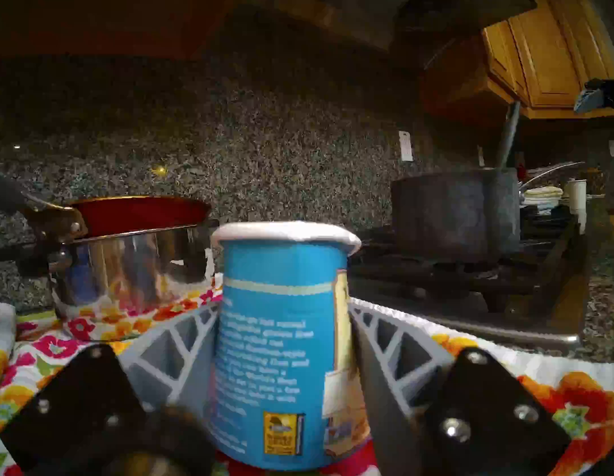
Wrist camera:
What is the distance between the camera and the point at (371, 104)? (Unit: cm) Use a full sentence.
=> From where the picture was taken, the point at (371, 104) is about 89.1 centimeters away.
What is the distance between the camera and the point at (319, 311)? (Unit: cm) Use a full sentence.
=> From where the picture was taken, the point at (319, 311) is about 8.8 centimeters away.
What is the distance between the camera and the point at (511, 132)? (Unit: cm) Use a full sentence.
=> From where the picture was taken, the point at (511, 132) is about 34.0 centimeters away.
